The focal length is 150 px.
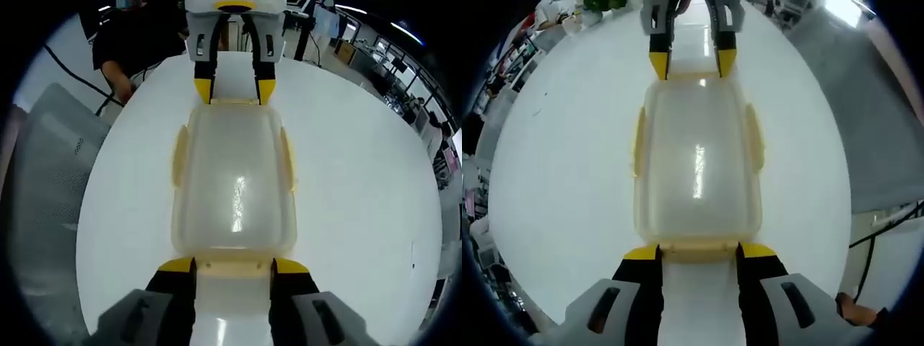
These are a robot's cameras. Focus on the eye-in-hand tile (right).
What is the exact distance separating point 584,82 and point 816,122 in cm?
37.6

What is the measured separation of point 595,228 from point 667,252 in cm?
8.5

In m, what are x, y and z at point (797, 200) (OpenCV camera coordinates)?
(0.101, 0.028, 0.131)

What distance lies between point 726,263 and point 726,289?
0.030 meters

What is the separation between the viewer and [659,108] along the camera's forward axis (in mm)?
154

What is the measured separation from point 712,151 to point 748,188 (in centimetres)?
4.8

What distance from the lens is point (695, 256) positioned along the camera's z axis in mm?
112

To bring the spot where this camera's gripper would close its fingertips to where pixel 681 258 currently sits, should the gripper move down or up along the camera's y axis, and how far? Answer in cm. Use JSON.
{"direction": "down", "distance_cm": 2.1}

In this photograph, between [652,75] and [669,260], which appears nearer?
[669,260]

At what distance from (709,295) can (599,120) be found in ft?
0.762

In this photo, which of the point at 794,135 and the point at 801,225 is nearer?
the point at 801,225

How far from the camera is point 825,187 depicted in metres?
0.133

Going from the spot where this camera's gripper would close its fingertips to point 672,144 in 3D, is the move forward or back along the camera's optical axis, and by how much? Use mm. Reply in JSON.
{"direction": "forward", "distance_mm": 19}

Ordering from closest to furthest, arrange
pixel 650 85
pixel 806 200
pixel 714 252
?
pixel 714 252 < pixel 806 200 < pixel 650 85

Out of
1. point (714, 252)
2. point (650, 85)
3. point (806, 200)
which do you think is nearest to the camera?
point (714, 252)

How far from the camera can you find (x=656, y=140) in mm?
145

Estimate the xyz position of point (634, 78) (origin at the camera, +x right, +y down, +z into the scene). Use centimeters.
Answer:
(-9.0, -13.4, 17.2)

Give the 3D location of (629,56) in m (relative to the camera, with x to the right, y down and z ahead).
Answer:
(-0.120, -0.205, 0.190)

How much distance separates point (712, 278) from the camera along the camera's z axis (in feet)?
0.378

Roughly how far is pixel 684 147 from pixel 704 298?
0.149 m

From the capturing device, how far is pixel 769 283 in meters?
0.053

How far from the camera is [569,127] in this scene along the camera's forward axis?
0.516 ft

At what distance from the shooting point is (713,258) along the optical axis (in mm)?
114

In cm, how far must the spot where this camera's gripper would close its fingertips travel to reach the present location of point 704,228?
0.9

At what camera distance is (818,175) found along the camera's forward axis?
0.449ft

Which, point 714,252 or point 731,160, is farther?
point 731,160

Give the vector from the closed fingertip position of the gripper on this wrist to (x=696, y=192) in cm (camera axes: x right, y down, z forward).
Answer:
(0.2, -3.3, 0.8)
